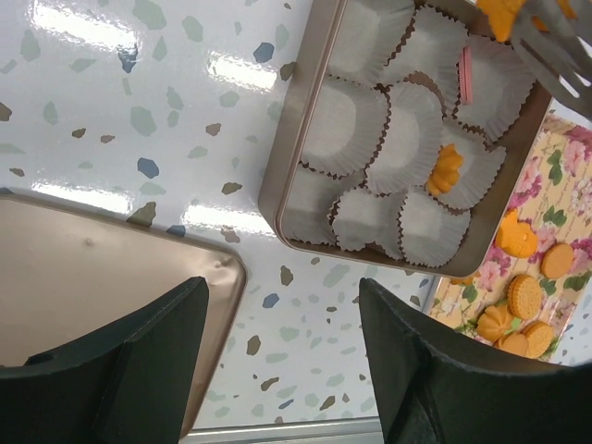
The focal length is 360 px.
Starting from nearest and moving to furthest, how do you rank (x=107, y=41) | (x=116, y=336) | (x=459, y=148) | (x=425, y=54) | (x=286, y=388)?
(x=116, y=336) < (x=107, y=41) < (x=425, y=54) < (x=459, y=148) < (x=286, y=388)

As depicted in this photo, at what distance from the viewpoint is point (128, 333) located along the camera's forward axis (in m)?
0.087

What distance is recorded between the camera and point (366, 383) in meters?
0.378

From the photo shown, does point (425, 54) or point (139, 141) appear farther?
point (425, 54)

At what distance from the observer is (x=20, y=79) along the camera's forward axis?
0.214 metres

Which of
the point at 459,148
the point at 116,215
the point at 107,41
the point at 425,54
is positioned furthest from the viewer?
the point at 459,148

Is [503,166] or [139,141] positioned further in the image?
[503,166]

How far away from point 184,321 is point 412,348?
0.240 feet

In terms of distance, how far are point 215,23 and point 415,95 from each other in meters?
0.155

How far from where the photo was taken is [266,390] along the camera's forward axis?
34.0 centimetres

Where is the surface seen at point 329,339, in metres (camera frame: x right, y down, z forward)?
(0.027, 0.109, 0.345)

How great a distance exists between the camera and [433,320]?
0.316 ft

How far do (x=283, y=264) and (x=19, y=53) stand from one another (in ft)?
0.731

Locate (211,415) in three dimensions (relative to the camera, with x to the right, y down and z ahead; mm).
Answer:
(-84, 176, 329)

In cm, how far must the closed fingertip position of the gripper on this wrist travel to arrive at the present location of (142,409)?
7.2

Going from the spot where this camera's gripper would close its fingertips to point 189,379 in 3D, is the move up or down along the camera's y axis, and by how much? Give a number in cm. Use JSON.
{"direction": "down", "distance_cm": 2.8}

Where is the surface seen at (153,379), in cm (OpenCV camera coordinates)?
(-3.9, 4.0, 9.3)

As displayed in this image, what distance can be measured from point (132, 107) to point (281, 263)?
160 mm

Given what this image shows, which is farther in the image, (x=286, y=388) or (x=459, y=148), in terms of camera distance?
(x=286, y=388)

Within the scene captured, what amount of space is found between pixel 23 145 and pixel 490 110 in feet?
1.149

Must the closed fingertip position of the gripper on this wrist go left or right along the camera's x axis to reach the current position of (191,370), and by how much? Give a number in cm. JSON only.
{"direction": "left", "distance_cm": 3.0}

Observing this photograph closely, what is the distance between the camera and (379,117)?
0.265 m

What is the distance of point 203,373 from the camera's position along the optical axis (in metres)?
0.310

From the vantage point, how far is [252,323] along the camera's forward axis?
31.3cm

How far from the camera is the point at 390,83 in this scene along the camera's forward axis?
0.863 feet

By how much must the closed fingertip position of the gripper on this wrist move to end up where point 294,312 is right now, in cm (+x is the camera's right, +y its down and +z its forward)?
(0.2, 5.4, 17.5)

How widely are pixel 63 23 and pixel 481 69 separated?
0.986 feet
